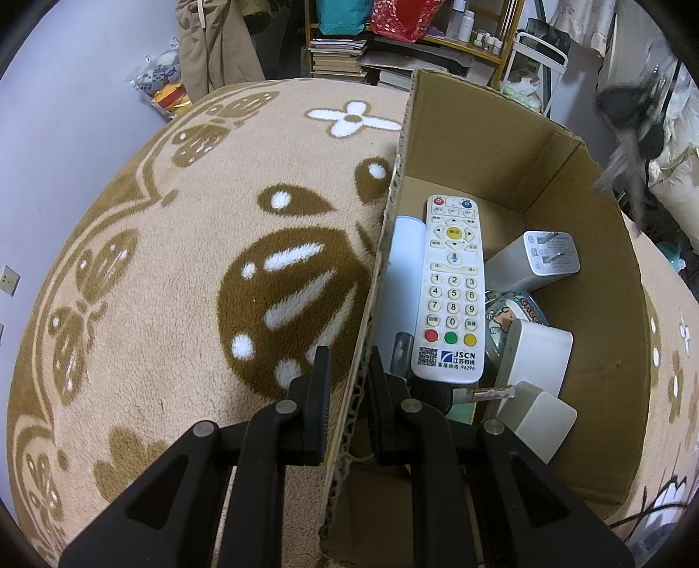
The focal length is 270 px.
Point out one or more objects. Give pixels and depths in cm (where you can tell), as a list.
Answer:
- pale blue-white cylinder (404, 280): 15.5 cm
- round cartoon-printed tin (511, 315)

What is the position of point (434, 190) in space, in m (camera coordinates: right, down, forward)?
(0.079, -0.084, 0.219)

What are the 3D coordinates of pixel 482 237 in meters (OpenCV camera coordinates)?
(0.114, -0.039, 0.202)

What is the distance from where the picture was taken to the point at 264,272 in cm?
18.1

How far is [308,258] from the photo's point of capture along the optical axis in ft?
0.609

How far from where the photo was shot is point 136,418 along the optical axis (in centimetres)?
13.4

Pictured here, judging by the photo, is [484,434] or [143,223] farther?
[143,223]

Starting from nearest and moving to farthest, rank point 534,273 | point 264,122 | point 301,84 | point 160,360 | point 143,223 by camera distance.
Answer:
point 534,273
point 160,360
point 143,223
point 264,122
point 301,84

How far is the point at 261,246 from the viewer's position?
189 mm

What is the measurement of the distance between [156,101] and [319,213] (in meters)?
1.005

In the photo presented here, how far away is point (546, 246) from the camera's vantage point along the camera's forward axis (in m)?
0.131

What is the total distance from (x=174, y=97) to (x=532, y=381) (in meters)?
1.171

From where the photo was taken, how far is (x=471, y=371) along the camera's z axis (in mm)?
130

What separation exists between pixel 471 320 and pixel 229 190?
217 millimetres

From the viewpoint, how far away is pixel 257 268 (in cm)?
18.2

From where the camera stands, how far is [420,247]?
166mm

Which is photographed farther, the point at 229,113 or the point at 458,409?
the point at 229,113

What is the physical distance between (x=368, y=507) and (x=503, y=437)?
0.392 ft
